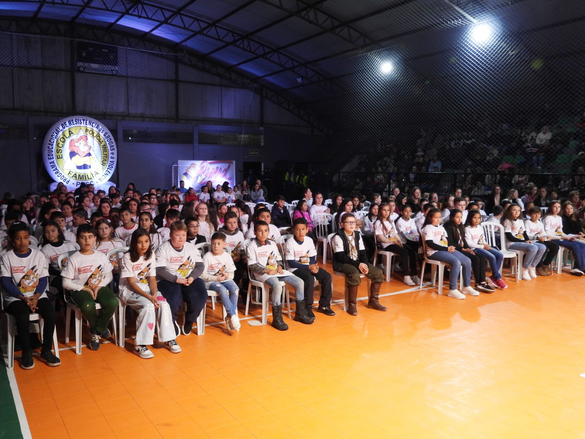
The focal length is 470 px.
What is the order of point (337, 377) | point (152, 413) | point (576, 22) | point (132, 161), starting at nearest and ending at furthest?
point (152, 413) → point (337, 377) → point (576, 22) → point (132, 161)

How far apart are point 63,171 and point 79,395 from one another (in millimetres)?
12401

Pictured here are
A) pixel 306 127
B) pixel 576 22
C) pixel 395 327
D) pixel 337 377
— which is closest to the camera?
pixel 337 377

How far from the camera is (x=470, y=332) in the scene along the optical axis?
4.64m

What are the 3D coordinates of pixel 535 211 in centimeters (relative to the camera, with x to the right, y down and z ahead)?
(365, -12, 714)

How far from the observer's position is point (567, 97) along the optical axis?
38.8 ft

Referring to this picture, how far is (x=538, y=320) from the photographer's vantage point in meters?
5.02

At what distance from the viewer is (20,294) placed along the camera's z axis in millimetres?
3819

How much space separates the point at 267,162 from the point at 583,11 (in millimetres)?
12440

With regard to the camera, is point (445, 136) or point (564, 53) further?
point (445, 136)

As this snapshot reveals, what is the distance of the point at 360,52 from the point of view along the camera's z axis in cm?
1242

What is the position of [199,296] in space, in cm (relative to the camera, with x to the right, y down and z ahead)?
(-88, 72, 442)

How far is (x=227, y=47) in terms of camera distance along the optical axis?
16.3 m

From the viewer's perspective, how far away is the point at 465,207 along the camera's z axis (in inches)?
302

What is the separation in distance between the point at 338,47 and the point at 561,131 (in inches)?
259

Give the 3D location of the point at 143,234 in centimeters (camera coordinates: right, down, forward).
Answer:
(-136, 14, 426)

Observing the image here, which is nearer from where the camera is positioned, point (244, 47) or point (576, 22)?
point (576, 22)

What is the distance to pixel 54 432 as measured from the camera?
2820 millimetres

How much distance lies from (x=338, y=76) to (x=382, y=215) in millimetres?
10460

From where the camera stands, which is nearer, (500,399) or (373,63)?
(500,399)

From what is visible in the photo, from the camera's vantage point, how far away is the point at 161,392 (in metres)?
3.35

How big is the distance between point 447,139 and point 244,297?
10.7 meters

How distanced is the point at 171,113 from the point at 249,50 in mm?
4318
